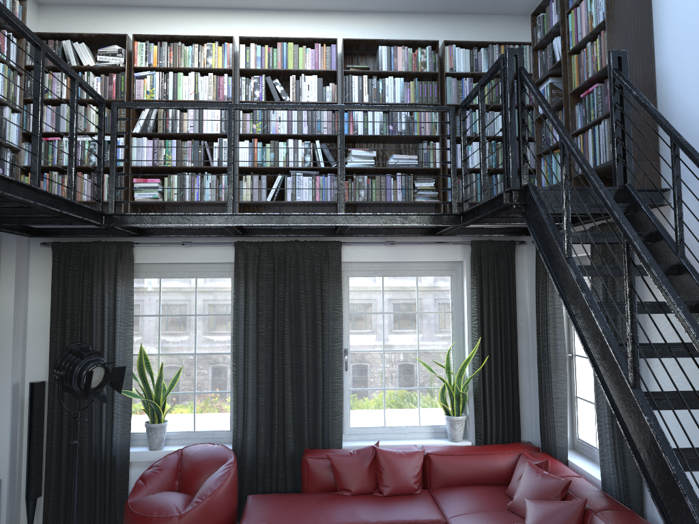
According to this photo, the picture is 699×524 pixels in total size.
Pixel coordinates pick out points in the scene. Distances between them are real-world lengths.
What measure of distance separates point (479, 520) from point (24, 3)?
196 inches

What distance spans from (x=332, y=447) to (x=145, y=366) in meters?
1.75

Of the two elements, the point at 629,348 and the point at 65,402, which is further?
the point at 65,402

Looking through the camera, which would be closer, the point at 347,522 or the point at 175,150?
the point at 347,522

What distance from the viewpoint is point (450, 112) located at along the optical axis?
464 cm

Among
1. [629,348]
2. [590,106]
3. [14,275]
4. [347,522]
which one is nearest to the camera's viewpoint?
[629,348]

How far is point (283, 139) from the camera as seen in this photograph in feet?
17.5

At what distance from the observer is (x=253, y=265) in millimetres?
5269

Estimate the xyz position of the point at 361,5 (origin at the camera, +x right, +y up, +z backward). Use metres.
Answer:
(0.11, 2.11, -5.50)

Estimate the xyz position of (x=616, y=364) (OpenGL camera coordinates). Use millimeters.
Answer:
(1074, -511, -2432)

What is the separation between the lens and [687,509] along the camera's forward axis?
1983 mm

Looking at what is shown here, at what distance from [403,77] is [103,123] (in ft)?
8.47

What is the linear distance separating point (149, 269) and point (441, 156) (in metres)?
2.81

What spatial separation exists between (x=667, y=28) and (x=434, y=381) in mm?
3398

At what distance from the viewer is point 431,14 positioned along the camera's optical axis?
567 cm

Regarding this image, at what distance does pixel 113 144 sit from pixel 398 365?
10.0 feet

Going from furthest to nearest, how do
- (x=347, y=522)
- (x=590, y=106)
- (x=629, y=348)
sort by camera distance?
(x=347, y=522), (x=590, y=106), (x=629, y=348)

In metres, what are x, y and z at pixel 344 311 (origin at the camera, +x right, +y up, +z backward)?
(-0.05, -0.67, -5.49)

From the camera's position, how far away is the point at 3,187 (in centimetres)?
295

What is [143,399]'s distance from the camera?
16.4 feet

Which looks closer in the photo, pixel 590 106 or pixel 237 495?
pixel 590 106

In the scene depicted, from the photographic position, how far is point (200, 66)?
5.21 meters

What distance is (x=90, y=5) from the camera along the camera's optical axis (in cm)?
545
